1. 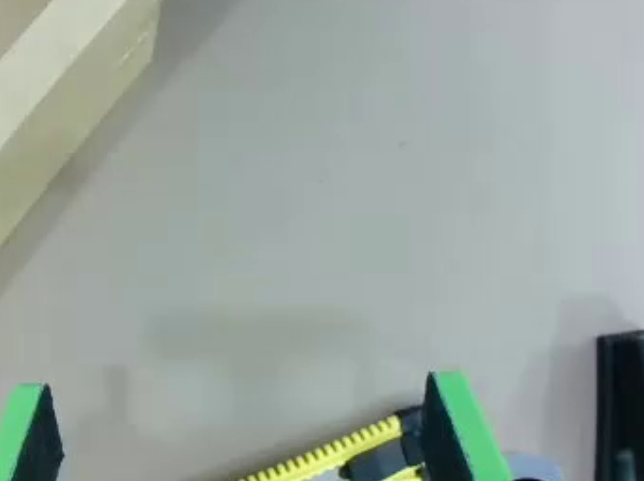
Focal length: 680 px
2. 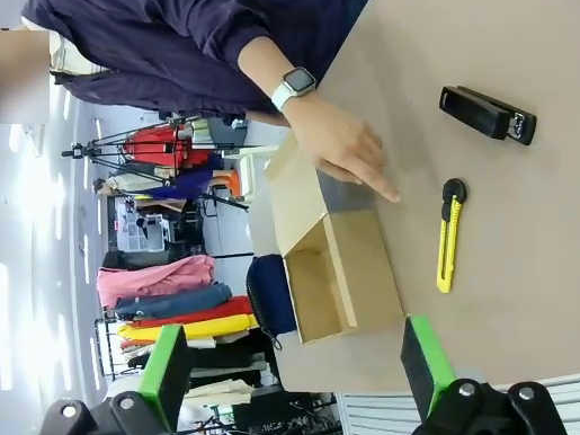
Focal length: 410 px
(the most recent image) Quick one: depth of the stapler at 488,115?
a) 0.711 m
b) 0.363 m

b

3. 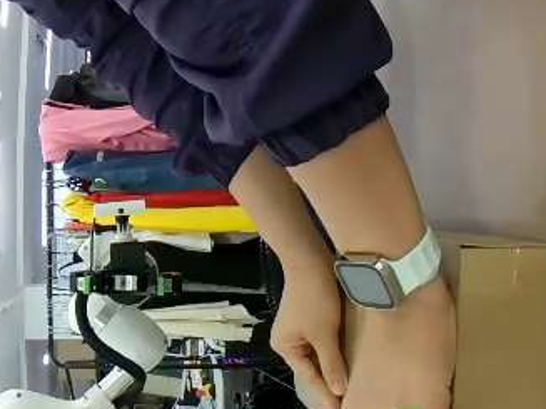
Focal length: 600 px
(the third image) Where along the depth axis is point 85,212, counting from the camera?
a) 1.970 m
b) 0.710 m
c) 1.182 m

a

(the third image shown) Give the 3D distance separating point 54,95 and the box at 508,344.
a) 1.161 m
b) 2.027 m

b

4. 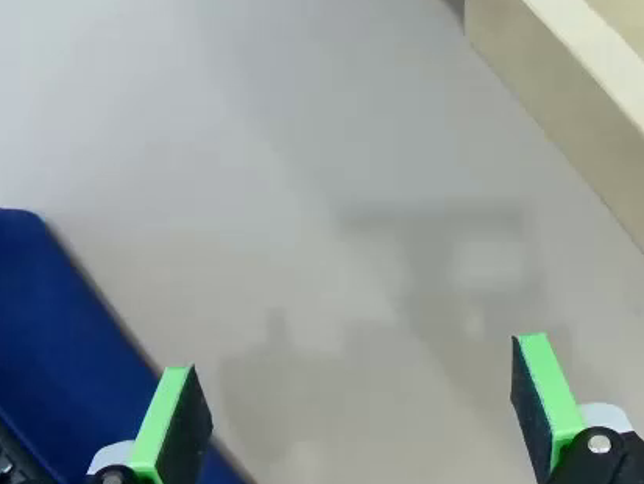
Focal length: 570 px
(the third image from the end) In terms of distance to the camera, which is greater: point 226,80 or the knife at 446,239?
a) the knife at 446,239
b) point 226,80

b

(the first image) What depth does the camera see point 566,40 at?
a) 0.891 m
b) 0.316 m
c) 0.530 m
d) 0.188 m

b

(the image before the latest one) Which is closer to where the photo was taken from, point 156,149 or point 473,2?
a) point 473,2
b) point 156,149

a

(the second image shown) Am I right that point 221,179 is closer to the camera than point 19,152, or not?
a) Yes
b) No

b

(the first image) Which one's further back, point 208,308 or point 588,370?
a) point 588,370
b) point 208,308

a

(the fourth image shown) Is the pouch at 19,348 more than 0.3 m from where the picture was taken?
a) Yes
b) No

b

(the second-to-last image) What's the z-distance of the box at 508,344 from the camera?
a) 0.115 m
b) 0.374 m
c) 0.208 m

b

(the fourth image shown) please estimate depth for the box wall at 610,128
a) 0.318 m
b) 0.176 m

b

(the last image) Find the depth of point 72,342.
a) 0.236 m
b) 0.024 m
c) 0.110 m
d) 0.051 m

a

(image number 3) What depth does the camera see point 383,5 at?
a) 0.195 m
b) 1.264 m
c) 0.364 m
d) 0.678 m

d

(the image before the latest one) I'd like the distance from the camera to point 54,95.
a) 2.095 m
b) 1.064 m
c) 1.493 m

a

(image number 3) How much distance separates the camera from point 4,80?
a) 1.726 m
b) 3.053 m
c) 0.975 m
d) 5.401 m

d

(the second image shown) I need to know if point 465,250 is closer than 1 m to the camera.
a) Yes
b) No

a

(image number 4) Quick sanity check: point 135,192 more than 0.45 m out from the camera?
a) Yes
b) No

b

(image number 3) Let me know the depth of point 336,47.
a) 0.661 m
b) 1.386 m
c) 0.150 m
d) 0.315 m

d

